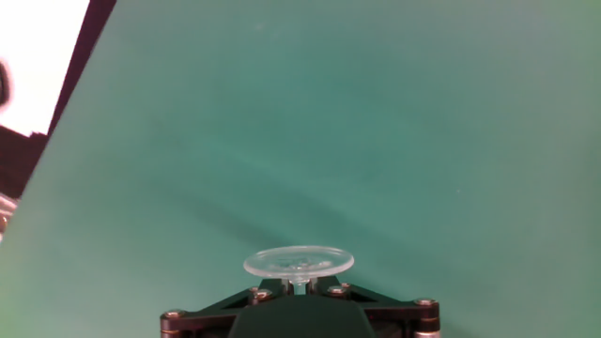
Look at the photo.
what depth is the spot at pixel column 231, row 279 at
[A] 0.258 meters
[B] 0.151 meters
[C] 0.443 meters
[C]
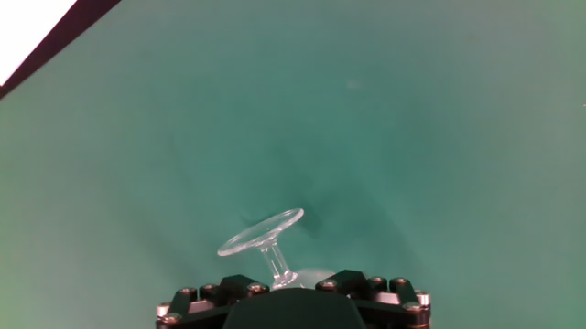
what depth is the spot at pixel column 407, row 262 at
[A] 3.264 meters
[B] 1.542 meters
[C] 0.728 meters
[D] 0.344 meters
[D]
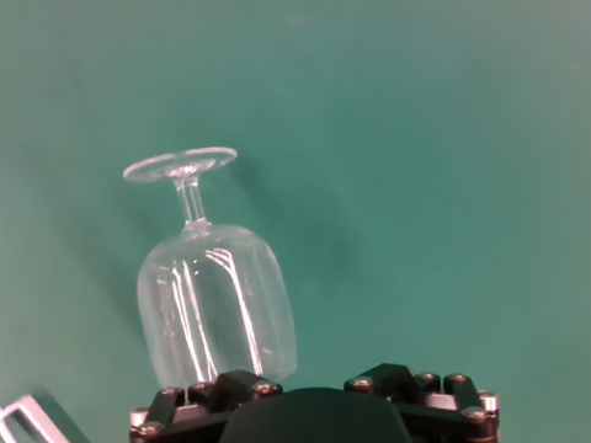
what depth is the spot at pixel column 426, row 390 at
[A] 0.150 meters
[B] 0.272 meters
[A]
